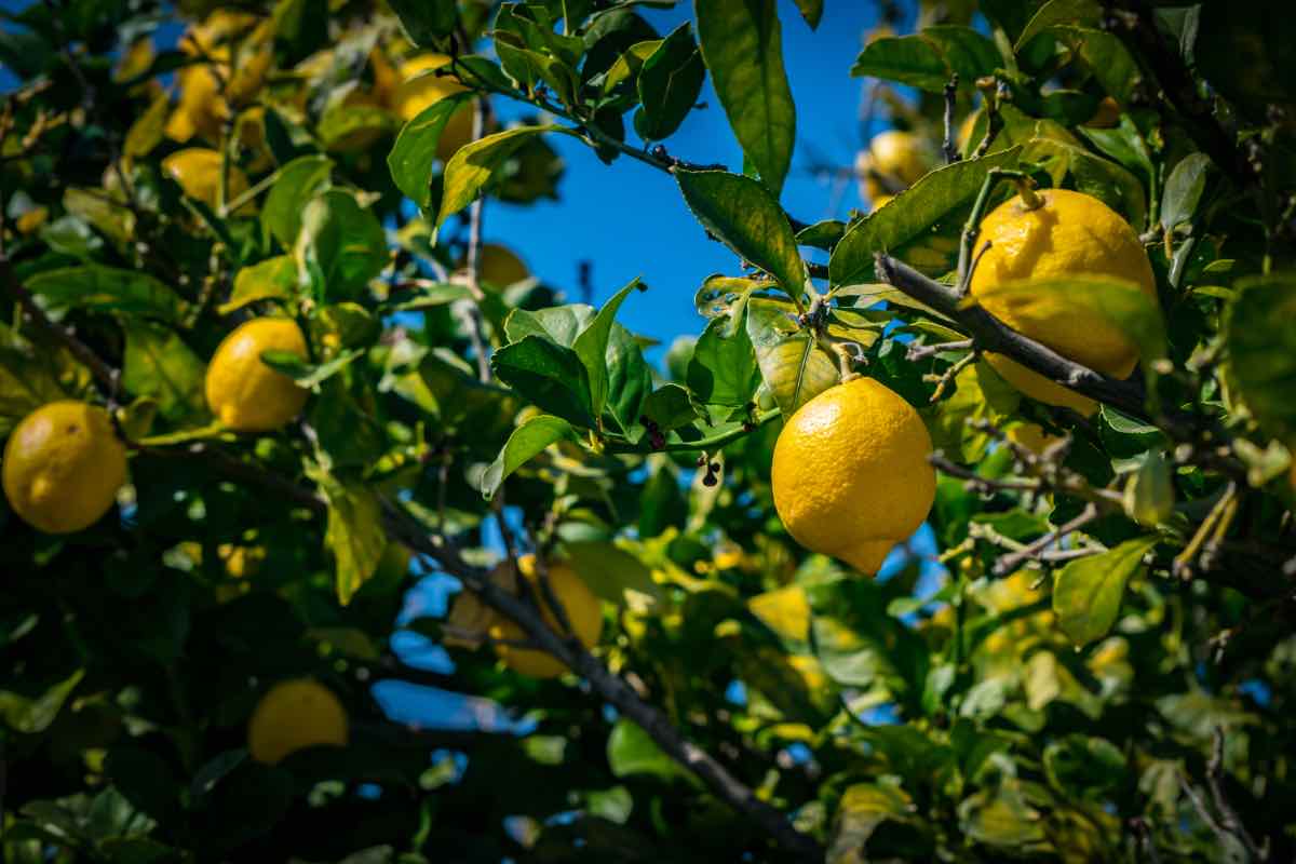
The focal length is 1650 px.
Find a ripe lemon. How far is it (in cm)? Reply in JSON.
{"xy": [1054, 257], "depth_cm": 62.2}
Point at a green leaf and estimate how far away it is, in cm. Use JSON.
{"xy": [1089, 305], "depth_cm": 53.7}
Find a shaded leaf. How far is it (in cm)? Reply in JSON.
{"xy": [745, 221], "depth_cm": 66.4}
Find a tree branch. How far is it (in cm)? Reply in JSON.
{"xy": [1011, 338], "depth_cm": 60.1}
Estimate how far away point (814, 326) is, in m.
0.68
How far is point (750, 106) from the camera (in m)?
0.68
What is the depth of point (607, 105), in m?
0.79
